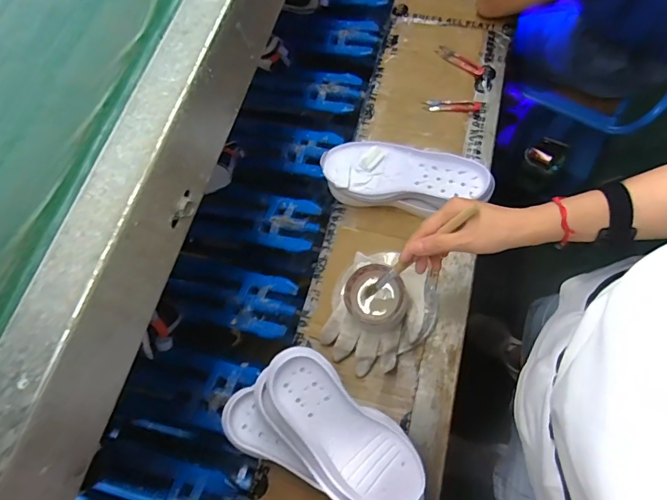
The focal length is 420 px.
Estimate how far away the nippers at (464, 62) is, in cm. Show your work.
Opposite edges: (438, 50), (484, 75)
Physical span ≈ 9.7 cm
Span in pixels = sqrt((484 - 438)^2 + (75 - 50)^2) = 52 px
Depth = focal length * physical span / span in pixels = 420 * 9.7 / 52 = 78.3 cm
